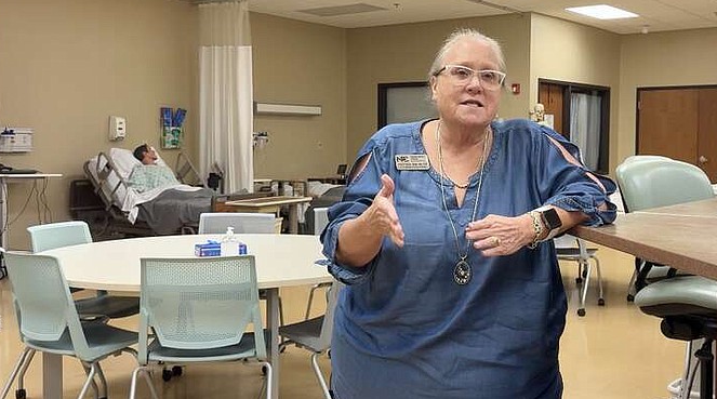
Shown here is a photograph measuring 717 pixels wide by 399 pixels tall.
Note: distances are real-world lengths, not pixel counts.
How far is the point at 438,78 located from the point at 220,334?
5.86 feet

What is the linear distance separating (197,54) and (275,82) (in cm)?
141

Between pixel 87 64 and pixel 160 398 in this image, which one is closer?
pixel 160 398

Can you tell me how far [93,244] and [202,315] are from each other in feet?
5.08

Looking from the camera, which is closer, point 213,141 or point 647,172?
point 647,172

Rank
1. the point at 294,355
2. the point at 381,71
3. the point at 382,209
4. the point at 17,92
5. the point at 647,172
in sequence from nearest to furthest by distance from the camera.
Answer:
the point at 382,209 < the point at 647,172 < the point at 294,355 < the point at 17,92 < the point at 381,71

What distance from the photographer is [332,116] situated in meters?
12.3

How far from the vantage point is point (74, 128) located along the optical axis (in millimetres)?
8872

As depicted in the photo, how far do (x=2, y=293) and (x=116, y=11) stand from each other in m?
3.40

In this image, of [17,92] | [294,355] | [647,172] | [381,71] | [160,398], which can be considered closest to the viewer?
[647,172]

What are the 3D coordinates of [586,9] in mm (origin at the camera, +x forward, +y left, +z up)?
(10513, -2703, 2254)

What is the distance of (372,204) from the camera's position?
1.76 m

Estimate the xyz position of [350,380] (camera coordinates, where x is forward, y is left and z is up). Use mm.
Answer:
(1978, 17, -403)

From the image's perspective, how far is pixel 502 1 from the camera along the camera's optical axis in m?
9.97

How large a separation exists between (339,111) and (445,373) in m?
10.7

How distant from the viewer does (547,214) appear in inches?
68.8

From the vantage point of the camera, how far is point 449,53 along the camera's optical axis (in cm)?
195

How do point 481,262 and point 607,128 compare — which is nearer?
point 481,262

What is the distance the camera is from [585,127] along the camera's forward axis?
41.4ft

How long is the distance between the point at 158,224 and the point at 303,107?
3.92m

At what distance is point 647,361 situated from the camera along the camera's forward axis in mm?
4930

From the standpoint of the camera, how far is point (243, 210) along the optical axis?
26.7ft

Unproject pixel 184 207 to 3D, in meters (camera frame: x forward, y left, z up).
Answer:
(7.99, 1.56, -0.07)
